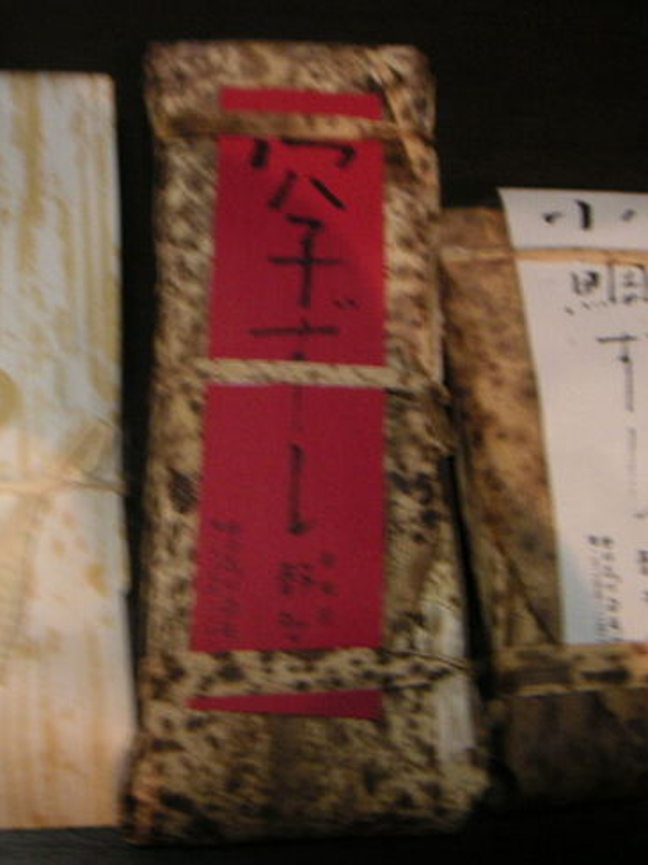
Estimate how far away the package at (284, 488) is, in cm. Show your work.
Endpoints: (309, 45), (309, 831)
Physical size ~ 21.8 cm
Size in the image = 831 - 45 = 786 px
Focal length ~ 1270 px
Distance from the camera = focal length * physical size / size in the image = 1270 * 21.8 / 786 = 35.2 cm
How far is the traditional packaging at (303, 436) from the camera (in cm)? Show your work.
Endpoints: (308, 45), (308, 833)
Physical size ~ 21.9 cm
Size in the image = 833 - 45 = 788 px
Distance from the camera = focal length * physical size / size in the image = 1270 * 21.9 / 788 = 35.3 cm
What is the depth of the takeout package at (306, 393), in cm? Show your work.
Endpoints: (306, 45), (306, 831)
Physical size ~ 21.9 cm
Size in the image = 831 - 45 = 786 px
Distance from the camera = focal length * physical size / size in the image = 1270 * 21.9 / 786 = 35.4 cm
